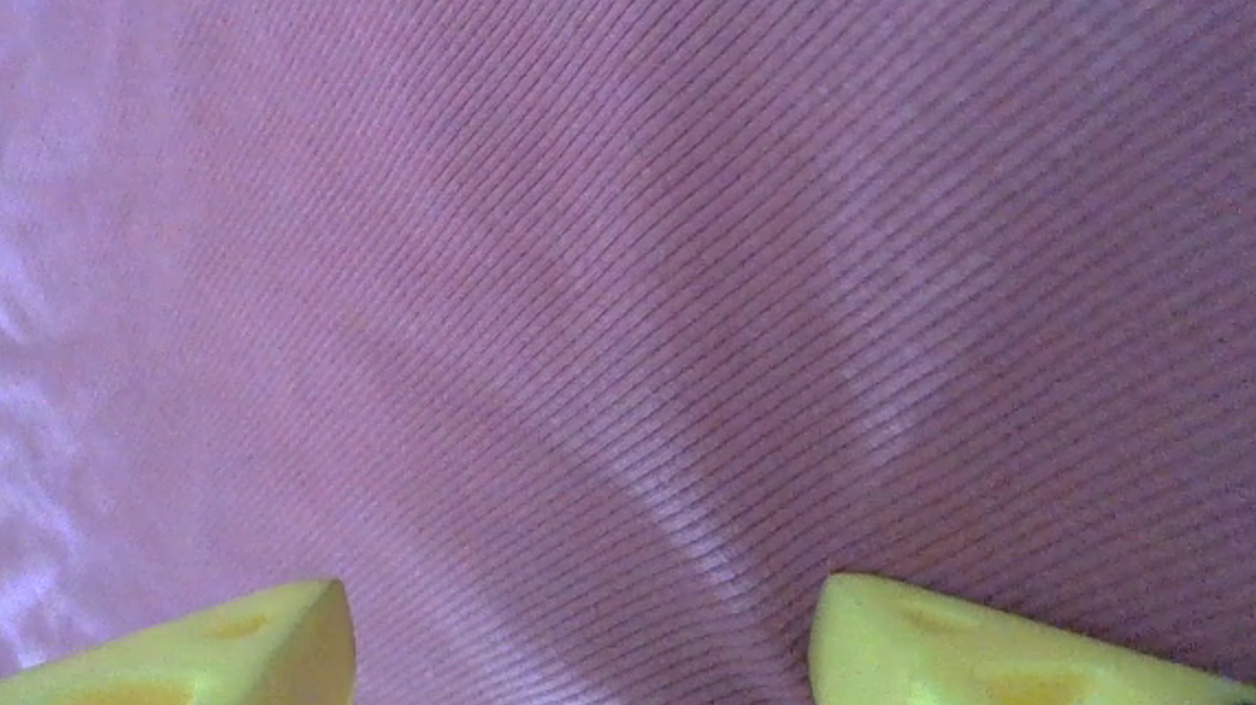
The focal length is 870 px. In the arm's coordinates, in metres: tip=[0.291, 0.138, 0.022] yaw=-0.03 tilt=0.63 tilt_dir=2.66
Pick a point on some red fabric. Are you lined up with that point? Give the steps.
Red fabric: at (578, 211)
Where the gripper would land, going straight down: (649, 566)
Error right in the picture ≈ -0.009 m
Error up in the picture ≈ 0.043 m
Picture right, in the arm's axes = (cos(yaw), sin(yaw)) = (cos(-0.03), sin(-0.03)) = (1.000, -0.030)
Picture up, in the arm's axes = (-sin(yaw), cos(yaw)) = (0.030, 1.000)
Move = error right × picture right + error up × picture up = -0.009 × (1.000, -0.030) + 0.043 × (0.030, 1.000) = (-0.008, 0.043) m
New position = tip + move = (0.291, 0.138) + (-0.008, 0.043) = (0.283, 0.181) m
Length of the move = √((-0.008)² + 0.043²) = 0.044 m
Lined up (within 0.02 m)? 0.044 ≥ 0.02, so no
